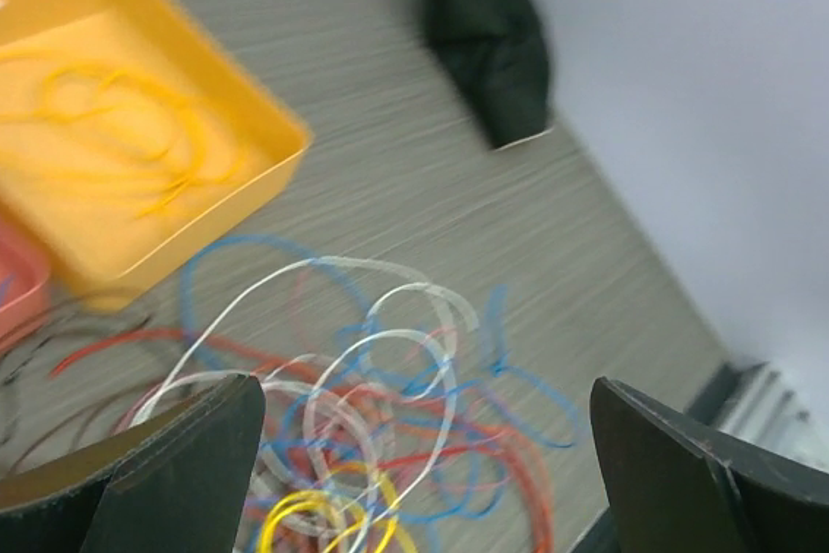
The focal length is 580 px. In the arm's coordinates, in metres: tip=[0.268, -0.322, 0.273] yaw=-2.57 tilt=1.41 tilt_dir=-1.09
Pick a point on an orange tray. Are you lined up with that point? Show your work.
Orange tray: at (9, 271)
Where the gripper would land if it went straight down: (231, 532)
Error right in the image ≈ -0.150 m
Error up in the image ≈ 0.130 m
Image right, in the arm's axes = (cos(yaw), sin(yaw)) = (cos(-2.57), sin(-2.57)) = (-0.841, -0.541)
Image up, in the arm's axes = (-sin(yaw), cos(yaw)) = (0.541, -0.841)
Move = error right · image right + error up · image up = -0.150 · (-0.841, -0.541) + 0.130 · (0.541, -0.841) = (0.196, -0.028) m
Target = tip + move = (0.268, -0.322) + (0.196, -0.028) = (0.464, -0.350) m
Length of the move = √(0.196² + (-0.028)²) = 0.198 m
Lined up (within 0.02 m)? 0.198 ≥ 0.02, so no
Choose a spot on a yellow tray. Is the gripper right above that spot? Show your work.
Yellow tray: at (35, 18)
Where the gripper would land if it went straight down: (231, 532)
Error right in the image ≈ -0.189 m
Error up in the image ≈ 0.316 m
Image right, in the arm's axes = (cos(yaw), sin(yaw)) = (cos(-2.57), sin(-2.57)) = (-0.841, -0.541)
Image up, in the arm's axes = (-sin(yaw), cos(yaw)) = (0.541, -0.841)
Move = error right · image right + error up · image up = -0.189 · (-0.841, -0.541) + 0.316 · (0.541, -0.841) = (0.330, -0.164) m
Target = tip + move = (0.268, -0.322) + (0.330, -0.164) = (0.598, -0.486) m
Length of the move = √(0.330² + (-0.164)²) = 0.369 m
Lined up (within 0.02 m)? 0.369 ≥ 0.02, so no
